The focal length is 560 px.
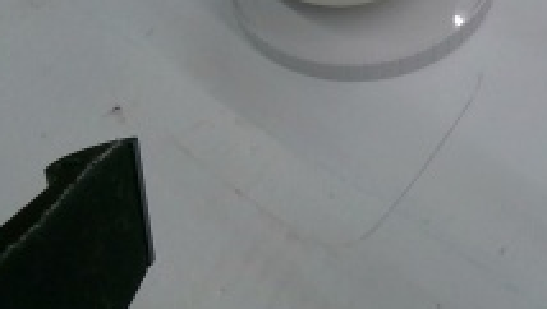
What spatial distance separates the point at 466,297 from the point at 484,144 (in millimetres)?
80

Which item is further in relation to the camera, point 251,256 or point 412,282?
point 251,256

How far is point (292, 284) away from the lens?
26.9 cm

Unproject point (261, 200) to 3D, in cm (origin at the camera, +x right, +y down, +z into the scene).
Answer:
(-0.5, 2.4, 29.2)

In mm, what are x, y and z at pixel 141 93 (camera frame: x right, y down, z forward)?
(-76, -37, 340)

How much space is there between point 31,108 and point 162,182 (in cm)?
10.3

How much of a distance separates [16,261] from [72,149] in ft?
0.914

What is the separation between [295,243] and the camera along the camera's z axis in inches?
10.92

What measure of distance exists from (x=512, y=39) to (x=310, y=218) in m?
0.155

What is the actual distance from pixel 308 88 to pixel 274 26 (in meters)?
0.042

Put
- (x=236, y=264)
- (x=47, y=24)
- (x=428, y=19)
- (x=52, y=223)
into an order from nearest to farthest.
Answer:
(x=52, y=223) → (x=236, y=264) → (x=428, y=19) → (x=47, y=24)

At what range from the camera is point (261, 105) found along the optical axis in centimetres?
31.9

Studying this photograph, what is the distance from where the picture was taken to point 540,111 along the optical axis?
0.917ft

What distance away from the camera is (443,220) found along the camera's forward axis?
0.265 meters

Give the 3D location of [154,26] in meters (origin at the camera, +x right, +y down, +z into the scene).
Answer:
(-0.074, -0.081, 0.363)

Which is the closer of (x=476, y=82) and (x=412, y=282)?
(x=412, y=282)

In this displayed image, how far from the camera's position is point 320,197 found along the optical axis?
0.936 ft

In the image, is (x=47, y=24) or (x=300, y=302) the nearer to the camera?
(x=300, y=302)

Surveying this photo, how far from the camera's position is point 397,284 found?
257 millimetres

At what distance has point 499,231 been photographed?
257 millimetres

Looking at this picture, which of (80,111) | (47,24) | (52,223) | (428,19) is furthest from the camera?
(47,24)

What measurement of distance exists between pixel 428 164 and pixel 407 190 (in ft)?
0.058

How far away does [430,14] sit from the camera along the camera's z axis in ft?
1.002
